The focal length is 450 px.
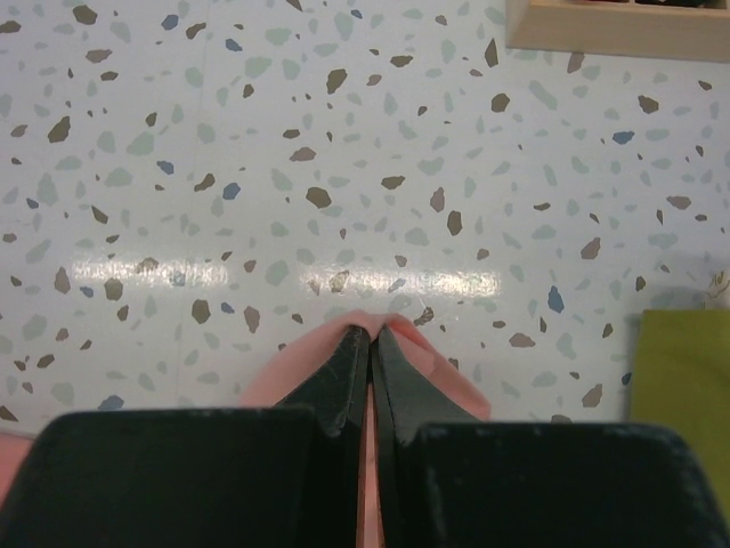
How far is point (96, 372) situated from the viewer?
13.47 inches

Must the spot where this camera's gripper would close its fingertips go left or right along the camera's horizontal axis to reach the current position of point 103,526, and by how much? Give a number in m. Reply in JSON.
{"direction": "left", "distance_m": 0.016}

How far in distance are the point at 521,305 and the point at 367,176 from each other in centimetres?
16.3

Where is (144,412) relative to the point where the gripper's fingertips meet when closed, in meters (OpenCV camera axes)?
(-0.016, -0.008, -0.115)

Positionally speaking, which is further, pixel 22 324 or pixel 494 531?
pixel 22 324

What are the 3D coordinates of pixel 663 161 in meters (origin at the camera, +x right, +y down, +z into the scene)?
(0.248, -0.102, 0.381)

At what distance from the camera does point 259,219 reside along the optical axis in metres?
0.361

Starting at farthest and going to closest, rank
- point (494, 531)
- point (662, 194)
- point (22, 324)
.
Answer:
1. point (662, 194)
2. point (22, 324)
3. point (494, 531)

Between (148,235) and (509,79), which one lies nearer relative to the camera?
(148,235)

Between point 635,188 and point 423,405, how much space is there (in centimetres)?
37.8

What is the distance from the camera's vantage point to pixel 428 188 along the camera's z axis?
36.9 cm

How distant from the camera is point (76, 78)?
0.366 meters

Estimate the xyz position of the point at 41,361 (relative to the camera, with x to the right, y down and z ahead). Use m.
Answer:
(-0.256, 0.062, 0.341)

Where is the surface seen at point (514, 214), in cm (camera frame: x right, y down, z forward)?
(11.6, -5.5, 37.0)

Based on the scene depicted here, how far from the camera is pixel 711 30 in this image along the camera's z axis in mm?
353

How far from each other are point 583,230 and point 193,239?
318mm

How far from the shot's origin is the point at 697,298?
0.369 metres

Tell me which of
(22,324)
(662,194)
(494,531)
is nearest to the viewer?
(494,531)

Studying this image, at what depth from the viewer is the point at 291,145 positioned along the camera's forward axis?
368 mm

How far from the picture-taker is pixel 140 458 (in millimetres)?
32

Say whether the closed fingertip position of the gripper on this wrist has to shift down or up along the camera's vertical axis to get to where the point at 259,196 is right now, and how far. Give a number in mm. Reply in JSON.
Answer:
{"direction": "up", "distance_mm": 86}

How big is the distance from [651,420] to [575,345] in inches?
2.94

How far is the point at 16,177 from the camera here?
1.167ft

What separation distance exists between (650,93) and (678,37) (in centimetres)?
4.4

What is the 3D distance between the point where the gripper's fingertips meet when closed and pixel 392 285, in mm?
211

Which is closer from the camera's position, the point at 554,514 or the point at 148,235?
the point at 554,514

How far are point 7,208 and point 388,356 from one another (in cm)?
38.9
